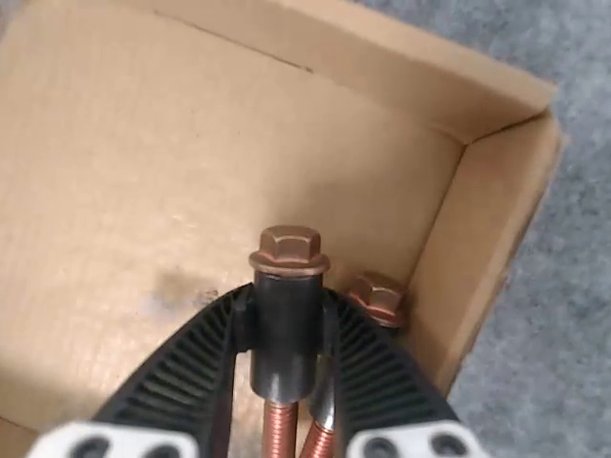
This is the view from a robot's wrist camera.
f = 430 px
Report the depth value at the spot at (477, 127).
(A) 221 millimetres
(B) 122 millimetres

(B)

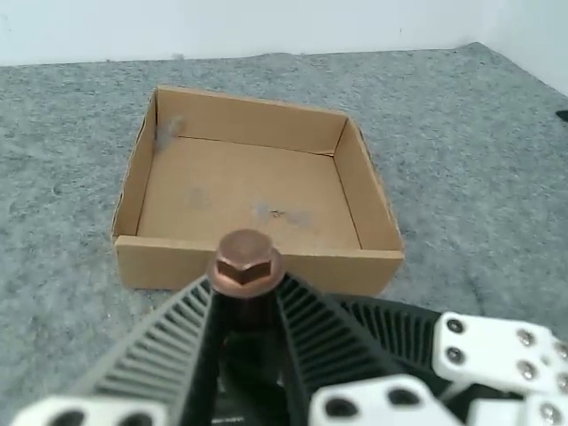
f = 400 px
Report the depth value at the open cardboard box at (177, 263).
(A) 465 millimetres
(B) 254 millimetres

(B)

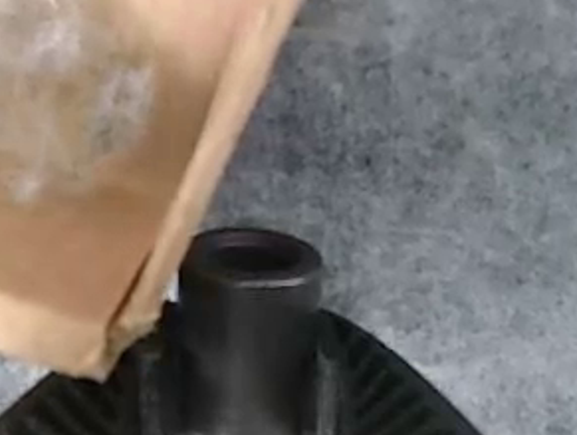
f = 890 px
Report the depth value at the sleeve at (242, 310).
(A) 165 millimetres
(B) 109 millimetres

(B)

